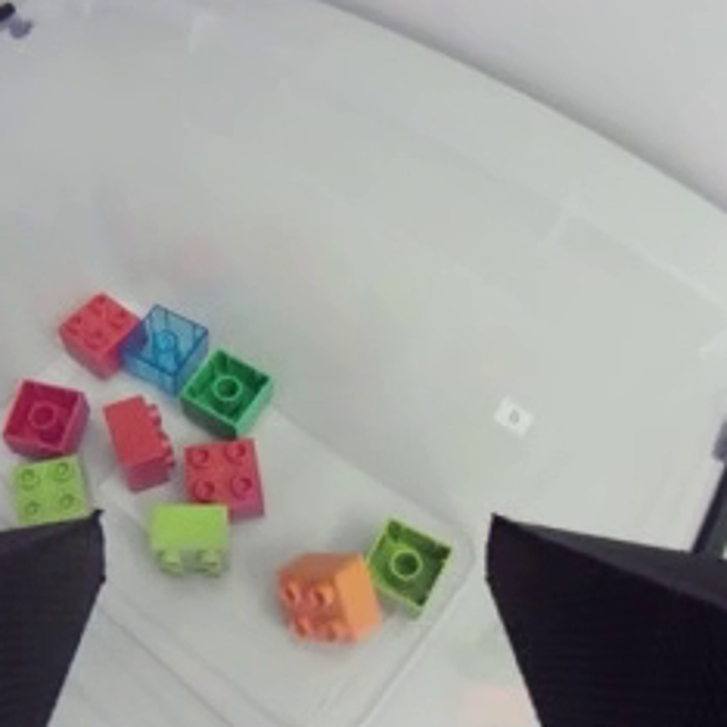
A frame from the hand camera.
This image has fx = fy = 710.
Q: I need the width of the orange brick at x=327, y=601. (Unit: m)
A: 0.037 m
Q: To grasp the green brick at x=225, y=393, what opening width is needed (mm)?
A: 35 mm
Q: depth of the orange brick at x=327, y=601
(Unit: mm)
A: 265 mm
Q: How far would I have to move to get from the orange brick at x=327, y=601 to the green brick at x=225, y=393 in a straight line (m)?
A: 0.111 m
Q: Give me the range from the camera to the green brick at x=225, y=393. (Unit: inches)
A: 13.0 in
